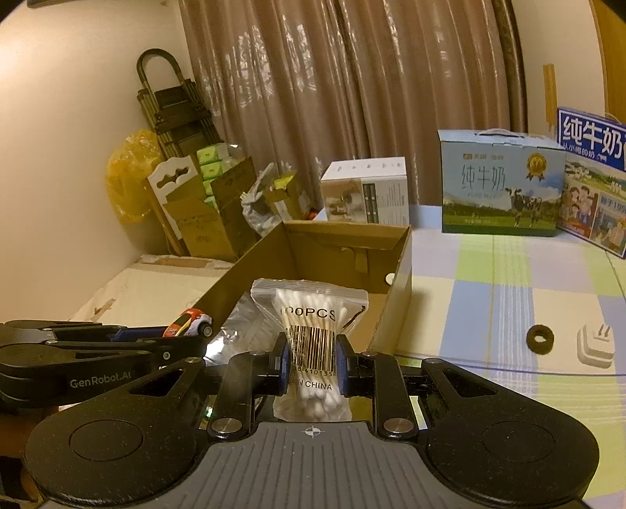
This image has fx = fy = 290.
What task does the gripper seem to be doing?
It seems to be moving a packet into or out of an open cardboard box.
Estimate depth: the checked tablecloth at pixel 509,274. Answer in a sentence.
In camera coordinates, the checked tablecloth at pixel 509,274 has a depth of 440 millimeters.
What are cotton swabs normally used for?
They are normally used for cleaning small areas or applying things like ointment or makeup.
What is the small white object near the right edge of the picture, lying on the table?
A plug adapter or charger
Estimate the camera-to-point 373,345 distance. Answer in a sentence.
Along the camera's viewing axis, point 373,345 is 228 millimeters out.
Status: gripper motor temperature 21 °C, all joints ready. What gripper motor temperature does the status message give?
21 °C
